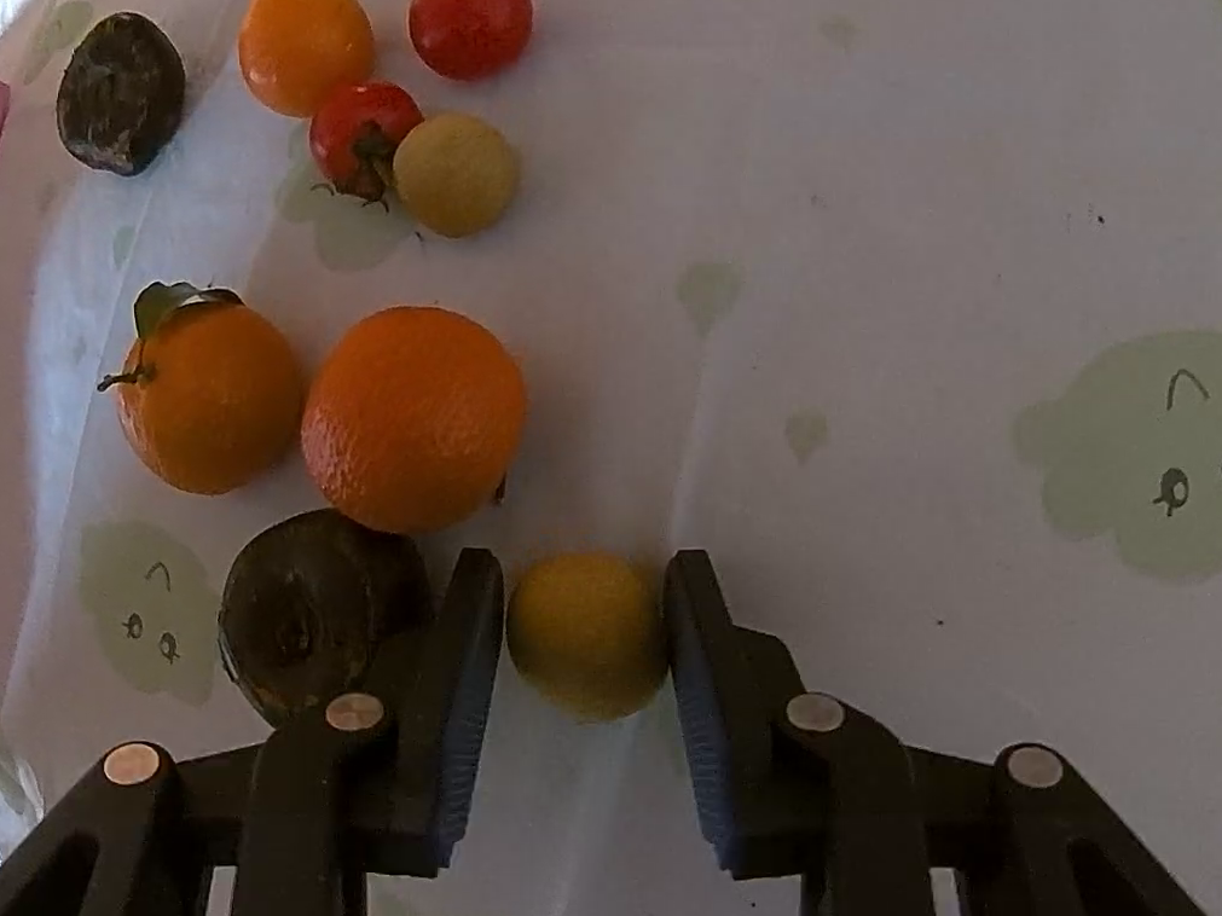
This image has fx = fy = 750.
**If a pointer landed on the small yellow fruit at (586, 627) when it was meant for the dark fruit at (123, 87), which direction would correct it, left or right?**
Left

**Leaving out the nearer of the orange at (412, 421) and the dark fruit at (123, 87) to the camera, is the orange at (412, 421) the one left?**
No

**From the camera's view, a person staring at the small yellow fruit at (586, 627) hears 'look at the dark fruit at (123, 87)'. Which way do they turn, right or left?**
Left

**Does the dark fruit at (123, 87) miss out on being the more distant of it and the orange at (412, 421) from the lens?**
No

